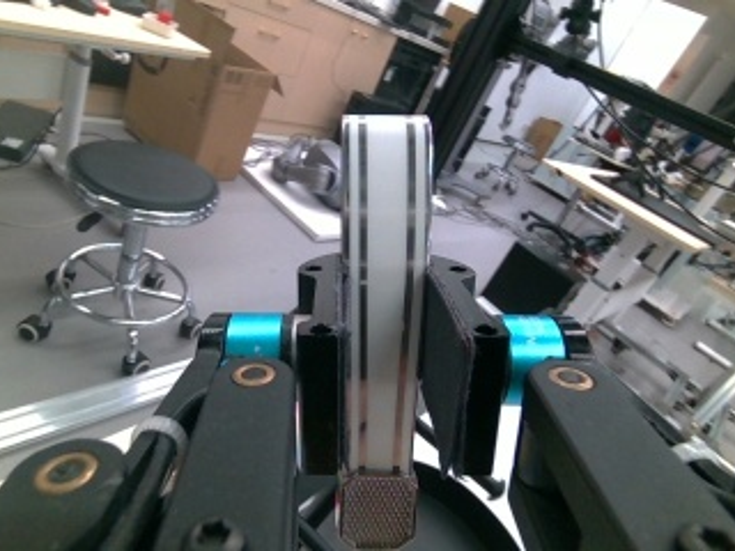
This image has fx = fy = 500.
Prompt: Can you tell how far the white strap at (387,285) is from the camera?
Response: 0.1 m

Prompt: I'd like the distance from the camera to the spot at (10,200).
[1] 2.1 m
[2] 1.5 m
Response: 2

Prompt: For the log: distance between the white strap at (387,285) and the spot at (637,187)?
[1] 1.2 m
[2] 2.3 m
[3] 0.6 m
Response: 2

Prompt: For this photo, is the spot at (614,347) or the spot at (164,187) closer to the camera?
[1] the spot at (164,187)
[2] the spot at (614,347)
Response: 1

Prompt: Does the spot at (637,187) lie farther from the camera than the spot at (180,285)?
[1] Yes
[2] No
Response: 1

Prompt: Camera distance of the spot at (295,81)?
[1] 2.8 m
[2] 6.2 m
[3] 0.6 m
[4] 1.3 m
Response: 1

